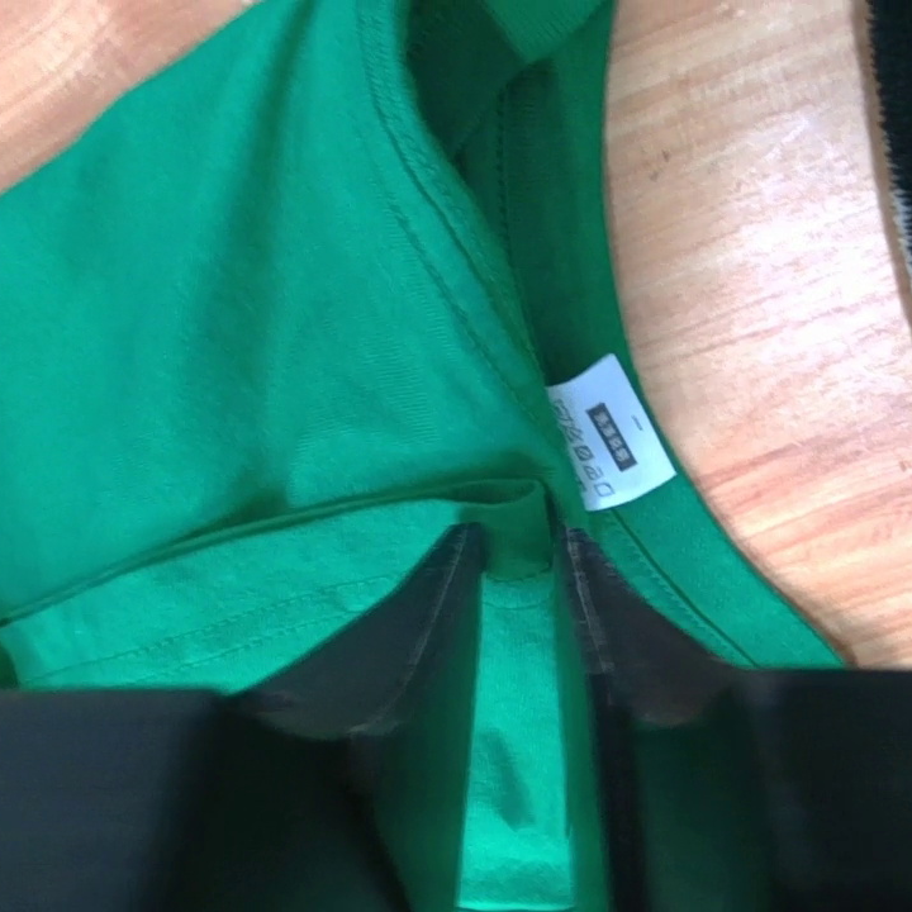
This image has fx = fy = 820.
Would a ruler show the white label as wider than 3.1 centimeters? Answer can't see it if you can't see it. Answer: no
